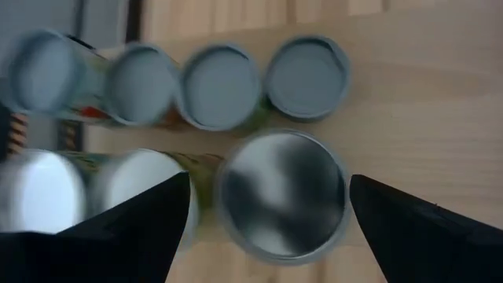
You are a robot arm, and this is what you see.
### How wide is the silvery round lid located at (218, 99) from the gripper's point of view in millimetres?
approximately 58mm

### Quick one: depth of the can located at (56, 67) in millimetres?
approximately 185mm

